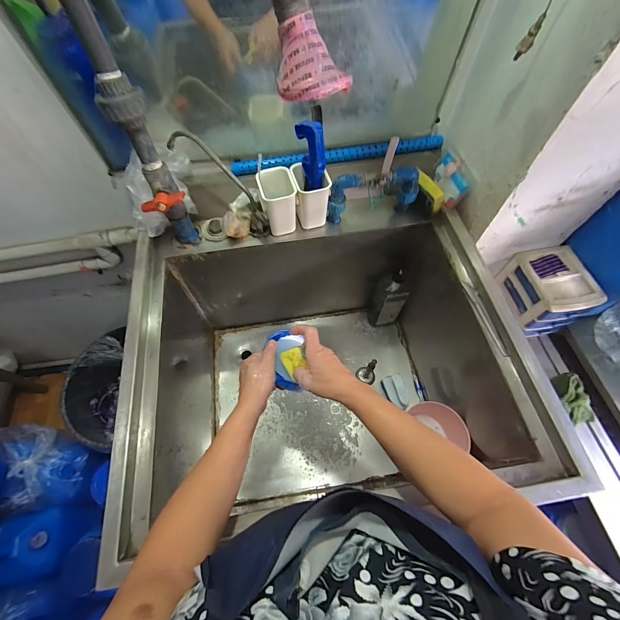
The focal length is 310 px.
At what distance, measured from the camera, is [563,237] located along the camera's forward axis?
767 millimetres

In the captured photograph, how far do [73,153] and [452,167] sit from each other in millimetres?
829

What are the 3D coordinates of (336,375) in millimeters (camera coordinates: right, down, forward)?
(38, 97, 449)

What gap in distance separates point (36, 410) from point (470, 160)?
2063 millimetres

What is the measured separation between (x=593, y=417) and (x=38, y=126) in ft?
4.462

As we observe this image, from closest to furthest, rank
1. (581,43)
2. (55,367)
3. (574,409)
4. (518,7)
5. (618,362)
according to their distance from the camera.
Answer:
(581,43), (518,7), (574,409), (618,362), (55,367)

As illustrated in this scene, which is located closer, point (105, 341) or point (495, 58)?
point (495, 58)

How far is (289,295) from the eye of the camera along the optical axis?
989 mm

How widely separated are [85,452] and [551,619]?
1184 millimetres

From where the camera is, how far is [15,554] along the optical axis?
79.4 cm

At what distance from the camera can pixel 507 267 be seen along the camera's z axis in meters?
0.814

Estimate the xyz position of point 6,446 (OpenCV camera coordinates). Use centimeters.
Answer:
(-96.5, 43.6, 93.8)

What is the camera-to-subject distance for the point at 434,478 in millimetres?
355

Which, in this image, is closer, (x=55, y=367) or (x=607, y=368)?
(x=607, y=368)

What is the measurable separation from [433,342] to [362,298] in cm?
26.2

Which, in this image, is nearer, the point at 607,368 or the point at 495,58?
the point at 495,58

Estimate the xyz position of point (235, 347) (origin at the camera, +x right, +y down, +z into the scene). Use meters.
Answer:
(-0.250, 0.127, 1.019)

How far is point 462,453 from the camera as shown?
13.80 inches

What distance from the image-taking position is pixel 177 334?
2.891 feet

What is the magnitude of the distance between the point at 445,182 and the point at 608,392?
0.675 m

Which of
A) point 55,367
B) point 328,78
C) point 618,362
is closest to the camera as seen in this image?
point 328,78

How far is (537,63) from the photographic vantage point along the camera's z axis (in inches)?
19.56

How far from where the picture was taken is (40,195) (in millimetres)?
790
